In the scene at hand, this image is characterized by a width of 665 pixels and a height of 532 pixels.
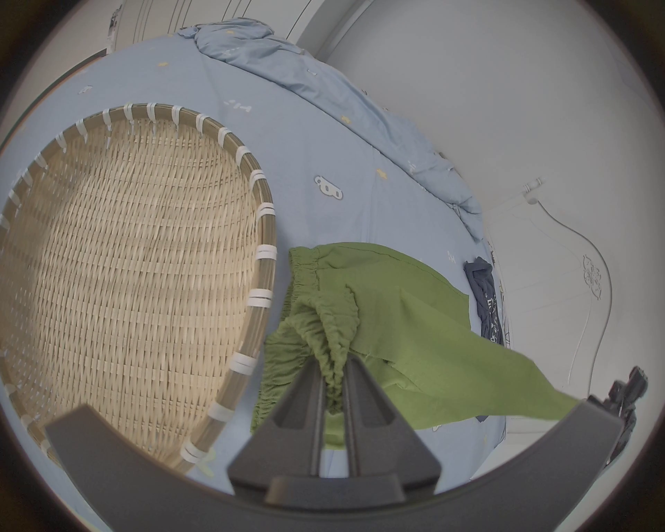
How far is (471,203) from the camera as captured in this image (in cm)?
66.5

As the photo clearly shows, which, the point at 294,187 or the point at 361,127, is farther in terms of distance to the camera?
the point at 361,127

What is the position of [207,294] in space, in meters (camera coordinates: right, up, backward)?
(-0.102, -0.023, -0.128)

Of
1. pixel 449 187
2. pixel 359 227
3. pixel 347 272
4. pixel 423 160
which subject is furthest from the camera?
pixel 449 187

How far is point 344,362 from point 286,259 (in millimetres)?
133

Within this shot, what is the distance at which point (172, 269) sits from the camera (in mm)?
120

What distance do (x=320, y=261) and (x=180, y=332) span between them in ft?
0.49

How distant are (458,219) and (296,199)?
76.3cm

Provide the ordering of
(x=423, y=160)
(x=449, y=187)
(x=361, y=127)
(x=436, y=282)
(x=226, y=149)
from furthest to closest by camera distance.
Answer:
(x=449, y=187), (x=423, y=160), (x=361, y=127), (x=436, y=282), (x=226, y=149)

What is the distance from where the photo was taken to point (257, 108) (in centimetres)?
24.5

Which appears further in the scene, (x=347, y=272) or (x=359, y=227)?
(x=359, y=227)

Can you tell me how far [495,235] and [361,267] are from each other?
4.098 feet

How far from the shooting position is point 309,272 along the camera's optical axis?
0.594ft

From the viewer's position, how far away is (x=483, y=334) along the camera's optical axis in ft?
1.47

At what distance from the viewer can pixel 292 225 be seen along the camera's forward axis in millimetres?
207

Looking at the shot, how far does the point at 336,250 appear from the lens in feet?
0.70

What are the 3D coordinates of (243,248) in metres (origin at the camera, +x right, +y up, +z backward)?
(-0.073, 0.014, -0.136)

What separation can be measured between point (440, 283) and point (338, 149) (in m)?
0.35

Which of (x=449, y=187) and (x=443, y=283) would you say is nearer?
(x=443, y=283)

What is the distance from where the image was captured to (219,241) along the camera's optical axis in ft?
0.46

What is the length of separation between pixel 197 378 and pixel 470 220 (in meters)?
1.00

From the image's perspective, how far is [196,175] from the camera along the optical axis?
131 mm

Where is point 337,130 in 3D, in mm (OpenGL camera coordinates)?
(12, 317, -357)
